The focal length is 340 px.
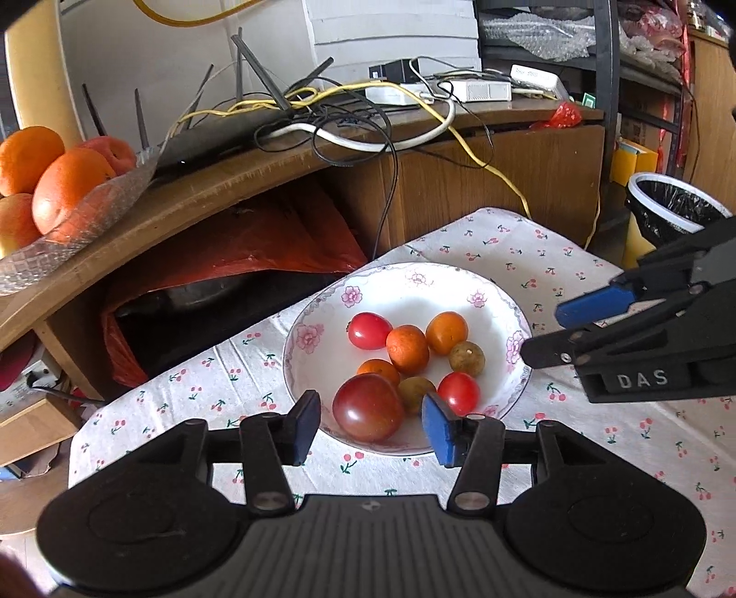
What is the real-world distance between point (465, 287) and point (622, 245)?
1.958 ft

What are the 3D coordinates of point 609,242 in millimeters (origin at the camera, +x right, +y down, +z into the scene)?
(543, -173, 621)

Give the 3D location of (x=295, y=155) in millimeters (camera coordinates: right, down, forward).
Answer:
(-67, -147, 278)

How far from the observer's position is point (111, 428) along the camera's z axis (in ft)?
0.785

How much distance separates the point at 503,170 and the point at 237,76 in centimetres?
42.6

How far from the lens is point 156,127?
448mm

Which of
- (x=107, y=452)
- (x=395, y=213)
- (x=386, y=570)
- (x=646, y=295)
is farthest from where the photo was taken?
(x=395, y=213)

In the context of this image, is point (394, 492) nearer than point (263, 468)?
No

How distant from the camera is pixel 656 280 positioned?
0.135m

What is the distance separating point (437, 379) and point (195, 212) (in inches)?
9.30

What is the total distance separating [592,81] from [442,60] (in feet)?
2.535

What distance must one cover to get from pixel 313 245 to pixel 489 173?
251 millimetres

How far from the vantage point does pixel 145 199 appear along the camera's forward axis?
0.910 feet

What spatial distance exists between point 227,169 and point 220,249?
10.1cm

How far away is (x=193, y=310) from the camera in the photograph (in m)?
0.386

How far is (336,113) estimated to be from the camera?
0.344m

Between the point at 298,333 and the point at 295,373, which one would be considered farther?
the point at 298,333

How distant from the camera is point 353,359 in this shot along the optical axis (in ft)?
0.888

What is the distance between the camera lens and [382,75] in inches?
18.47

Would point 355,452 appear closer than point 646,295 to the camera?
No

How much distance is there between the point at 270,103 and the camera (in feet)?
1.327

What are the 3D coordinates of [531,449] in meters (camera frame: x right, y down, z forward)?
(0.048, 0.038, 0.088)

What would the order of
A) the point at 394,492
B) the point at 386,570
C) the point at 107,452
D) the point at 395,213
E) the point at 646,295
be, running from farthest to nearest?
the point at 395,213, the point at 107,452, the point at 394,492, the point at 646,295, the point at 386,570
